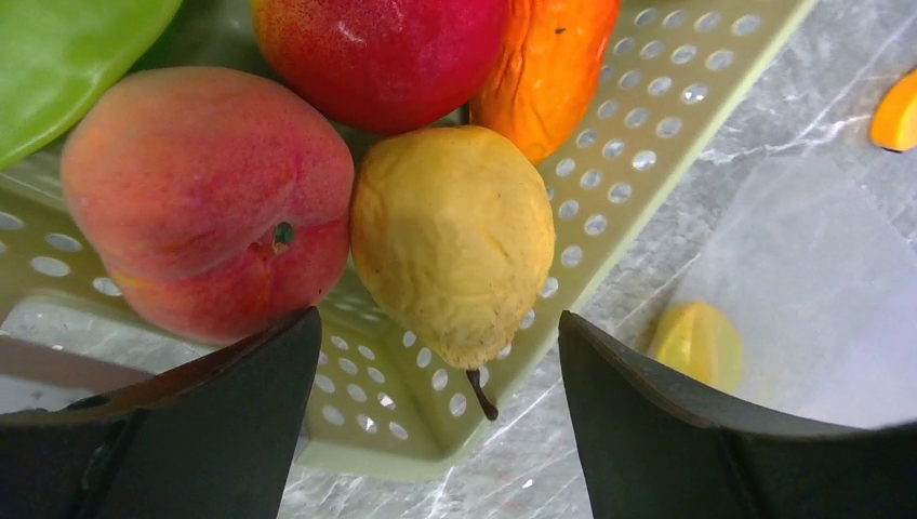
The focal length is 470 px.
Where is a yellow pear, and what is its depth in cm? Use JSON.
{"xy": [452, 243], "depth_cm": 13.4}
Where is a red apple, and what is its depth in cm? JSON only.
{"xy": [380, 49], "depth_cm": 11.8}
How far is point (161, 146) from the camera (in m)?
0.103
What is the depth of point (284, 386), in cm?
11.8
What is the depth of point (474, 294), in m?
0.142
